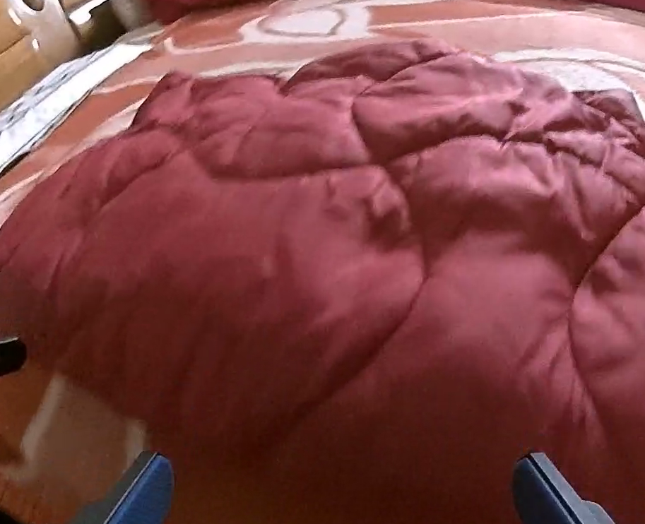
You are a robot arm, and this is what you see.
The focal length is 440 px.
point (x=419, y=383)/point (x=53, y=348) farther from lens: point (x=53, y=348)
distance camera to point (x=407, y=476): 0.131 m
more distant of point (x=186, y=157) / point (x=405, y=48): point (x=405, y=48)
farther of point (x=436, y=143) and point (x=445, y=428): point (x=436, y=143)
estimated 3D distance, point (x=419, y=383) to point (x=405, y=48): 0.258 m
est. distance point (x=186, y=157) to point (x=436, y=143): 0.142 m
